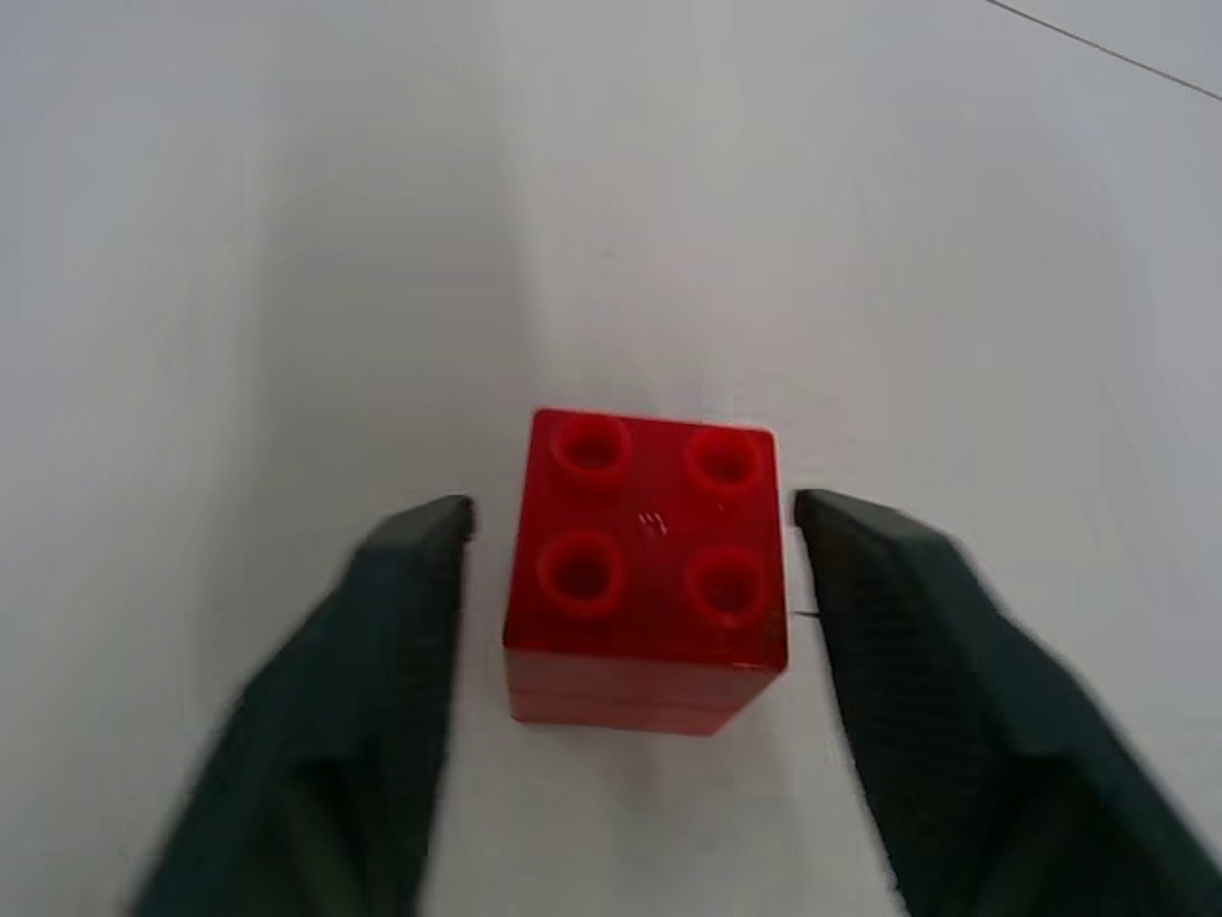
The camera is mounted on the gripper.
- What width must the gripper clear to close on the red cube? [cm] Leave out the unit.
= 3.1
- distance from camera to the red cube? [cm] Leave out the unit.
= 8.8
